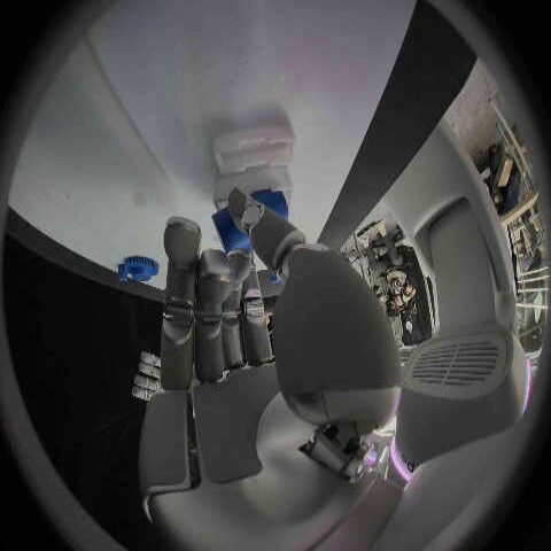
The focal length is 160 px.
The distance of the surface at column 158, row 130 from the surface at column 235, row 118 is about 50 mm.
Of the surface at column 158, row 130 and the surface at column 344, row 238, the shallower in depth is the surface at column 158, row 130.
The surface at column 189, row 145 lies at roughly 81 mm from the camera.
